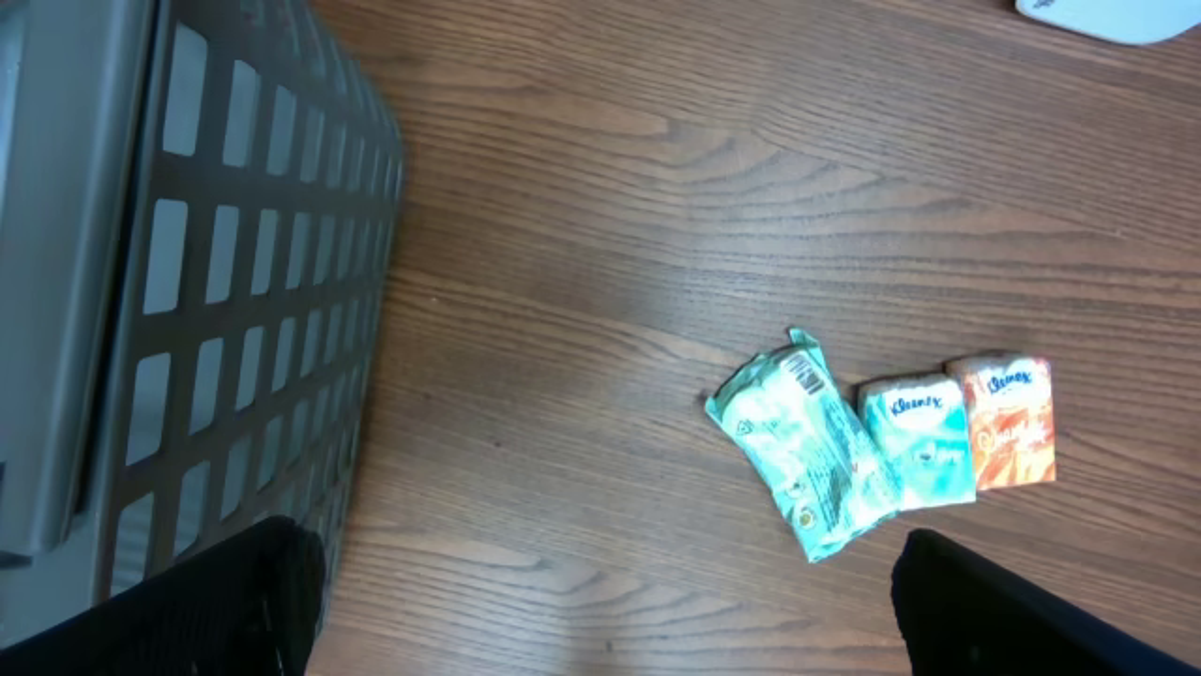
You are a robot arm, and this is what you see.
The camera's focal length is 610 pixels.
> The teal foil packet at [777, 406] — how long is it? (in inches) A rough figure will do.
Around 5 inches
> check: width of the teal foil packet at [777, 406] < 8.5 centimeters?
Yes
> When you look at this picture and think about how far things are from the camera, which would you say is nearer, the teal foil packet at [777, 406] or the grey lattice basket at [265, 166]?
The grey lattice basket
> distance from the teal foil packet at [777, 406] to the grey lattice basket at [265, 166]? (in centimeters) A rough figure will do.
Around 29 centimeters
